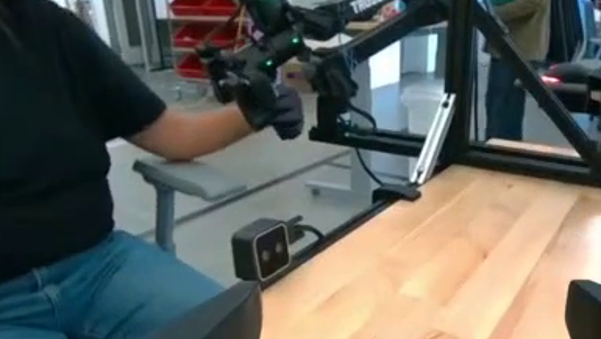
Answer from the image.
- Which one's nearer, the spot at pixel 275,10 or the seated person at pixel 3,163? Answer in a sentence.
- The seated person at pixel 3,163 is closer.
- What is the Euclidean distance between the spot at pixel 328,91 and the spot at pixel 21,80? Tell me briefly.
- Estimated: 451 millimetres.
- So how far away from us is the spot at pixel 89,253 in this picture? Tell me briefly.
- About 779 millimetres.
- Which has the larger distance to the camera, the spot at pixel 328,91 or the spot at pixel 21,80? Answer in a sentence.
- I'd go with the spot at pixel 328,91.
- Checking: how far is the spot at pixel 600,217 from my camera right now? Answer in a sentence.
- I'd estimate 556 millimetres.
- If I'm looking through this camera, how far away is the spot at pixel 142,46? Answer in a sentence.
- It's roughly 5226 millimetres from the lens.
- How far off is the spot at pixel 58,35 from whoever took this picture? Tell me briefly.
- Depth: 748 millimetres.
